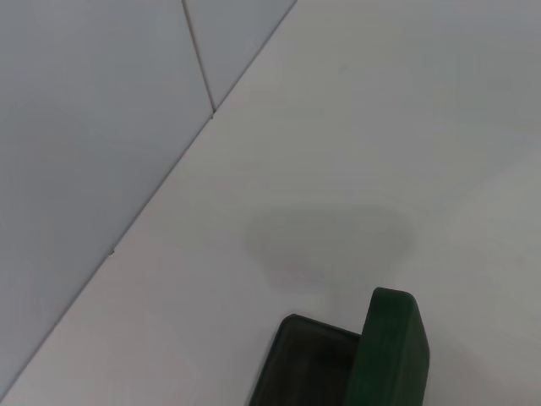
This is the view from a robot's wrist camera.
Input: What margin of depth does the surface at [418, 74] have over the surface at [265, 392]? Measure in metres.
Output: 0.137 meters
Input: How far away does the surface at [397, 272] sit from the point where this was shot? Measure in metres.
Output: 0.313 meters
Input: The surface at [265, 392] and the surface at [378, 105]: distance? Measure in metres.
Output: 0.234 meters
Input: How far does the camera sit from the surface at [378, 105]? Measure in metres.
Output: 0.401 meters
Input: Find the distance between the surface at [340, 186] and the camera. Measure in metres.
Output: 0.358 meters
